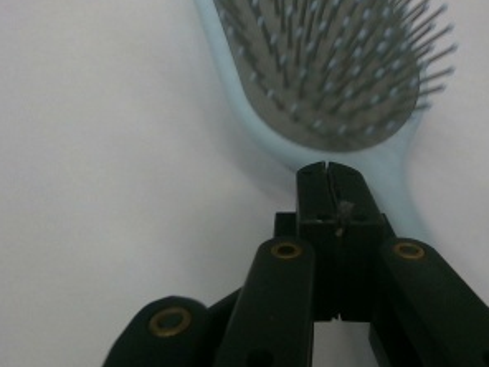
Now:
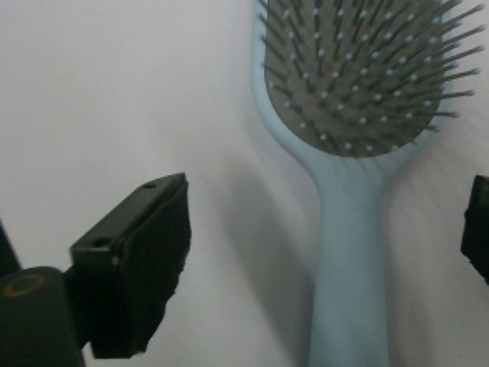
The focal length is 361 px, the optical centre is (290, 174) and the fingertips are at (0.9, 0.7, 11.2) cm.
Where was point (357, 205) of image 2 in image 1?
[387, 193]
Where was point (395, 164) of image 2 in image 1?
[404, 141]
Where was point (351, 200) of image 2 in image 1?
[382, 191]
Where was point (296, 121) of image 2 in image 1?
[297, 130]
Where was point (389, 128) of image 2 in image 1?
[388, 108]
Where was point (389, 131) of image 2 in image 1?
[389, 111]
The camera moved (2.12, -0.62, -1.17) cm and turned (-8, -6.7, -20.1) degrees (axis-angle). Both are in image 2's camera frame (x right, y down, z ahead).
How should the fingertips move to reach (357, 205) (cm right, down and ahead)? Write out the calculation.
In image 1: (387, 193)
Lens distortion: small
With the camera's turn undone = (387, 193) rotated by (8, 6.7, 20.1) degrees = (428, 184)
Parallax in x = 428 − 357 = 71 px
Pixels from centre = 428 − 290 = 138 px
Depth = (focal length × move right − pixels from centre × move ahead) / parallax = (361 × 2.12 − 138 × (-1.17)) / 71 = (765.32 − (-161.46)) / 71 = 926.78 / 71 = 13.1 cm
Right of the camera = (x − centre x) × depth / focal length = (357 − 290) × 13.1 / 361 = 2.4 cm
Down from the camera = (y − centre y) × depth / focal length = (205 − 174) × 13.1 / 361 = 1.1 cm
Offset = (right, down, depth) − fingertips = (2.4, 1.1, 13.1) − (0.9, 0.7, 11.2) = (1.5, 0.4, 1.9) cm
Would the fingertips close on that exact spot? no
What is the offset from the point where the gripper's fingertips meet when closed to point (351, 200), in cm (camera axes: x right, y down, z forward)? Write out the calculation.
In image 1: (382, 191)
Lens distortion: small
With the camera's turn undone = (382, 191) rotated by (8, 6.7, 20.1) degrees = (424, 180)
Parallax in x = 424 − 351 = 73 px
Pixels from centre = 424 − 290 = 134 px
Depth = (focal length × move right − pixels from centre × move ahead) / parallax = (361 × 2.12 − 134 × (-1.17)) / 73 = (765.32 − (-156.78)) / 73 = 922.1 / 73 = 12.6 cm
Right of the camera = (x − centre x) × depth / focal length = (351 − 290) × 12.6 / 361 = 2.1 cm
Down from the camera = (y − centre y) × depth / focal length = (200 − 174) × 12.6 / 361 = 0.9 cm
Offset = (right, down, depth) − fingertips = (2.1, 0.9, 12.6) − (0.9, 0.7, 11.2) = (1.2, 0.2, 1.4) cm
Would the fingertips close on that exact spot? maybe
